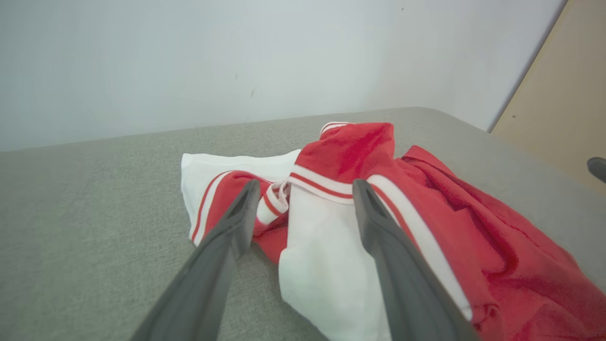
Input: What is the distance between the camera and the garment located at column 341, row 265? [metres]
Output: The depth is 0.130 m.
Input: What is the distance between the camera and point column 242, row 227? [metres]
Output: The depth is 0.082 m.
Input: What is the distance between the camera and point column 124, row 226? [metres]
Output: The depth is 0.174 m.
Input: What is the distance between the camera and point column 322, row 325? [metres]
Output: The depth is 0.120 m.
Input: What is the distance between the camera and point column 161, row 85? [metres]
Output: The depth is 0.412 m.
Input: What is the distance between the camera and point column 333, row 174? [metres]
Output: The depth is 0.174 m.
